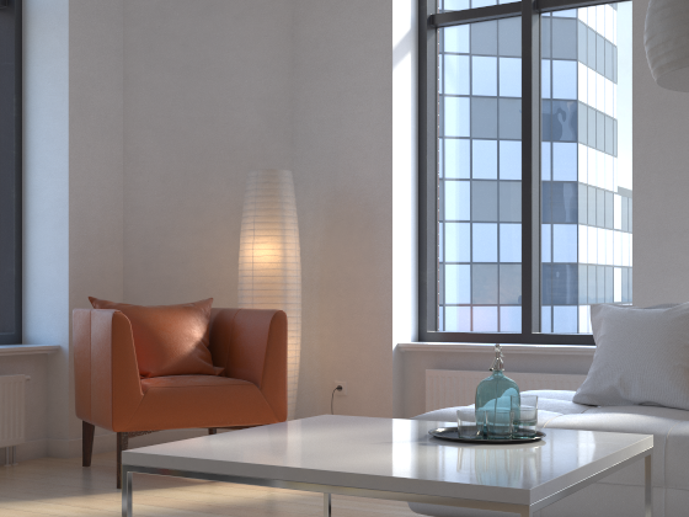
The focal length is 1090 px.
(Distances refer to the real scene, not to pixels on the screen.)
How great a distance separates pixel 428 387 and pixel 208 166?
1.78 metres

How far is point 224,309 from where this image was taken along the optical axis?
5.65 m

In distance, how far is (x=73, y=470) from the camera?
5257 mm

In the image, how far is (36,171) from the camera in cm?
586

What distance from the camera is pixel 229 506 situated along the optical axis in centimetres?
438

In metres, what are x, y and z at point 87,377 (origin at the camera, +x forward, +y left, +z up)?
(5.13, 1.22, -0.57)

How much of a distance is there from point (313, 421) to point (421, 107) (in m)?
3.28

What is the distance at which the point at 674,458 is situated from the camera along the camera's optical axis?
3.56 m

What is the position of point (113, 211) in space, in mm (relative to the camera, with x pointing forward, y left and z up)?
(6061, 1294, 266)

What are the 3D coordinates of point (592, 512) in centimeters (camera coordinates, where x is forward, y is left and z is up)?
(368, -83, -85)

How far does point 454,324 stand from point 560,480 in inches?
156

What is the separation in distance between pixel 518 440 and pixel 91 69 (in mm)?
3796

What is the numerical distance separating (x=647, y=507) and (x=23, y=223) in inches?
152

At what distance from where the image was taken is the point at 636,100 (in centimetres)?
551

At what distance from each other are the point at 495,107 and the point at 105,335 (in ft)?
9.00

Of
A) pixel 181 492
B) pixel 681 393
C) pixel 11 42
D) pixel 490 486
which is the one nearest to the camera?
pixel 490 486

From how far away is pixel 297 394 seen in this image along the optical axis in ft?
20.9

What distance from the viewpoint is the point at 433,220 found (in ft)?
21.2

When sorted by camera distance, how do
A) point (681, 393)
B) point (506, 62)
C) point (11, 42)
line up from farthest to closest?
point (506, 62) > point (11, 42) > point (681, 393)

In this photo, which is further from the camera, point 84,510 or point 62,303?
point 62,303

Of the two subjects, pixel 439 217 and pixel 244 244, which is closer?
pixel 244 244

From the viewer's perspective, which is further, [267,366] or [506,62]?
[506,62]

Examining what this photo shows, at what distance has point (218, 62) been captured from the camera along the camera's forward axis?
6.33 m
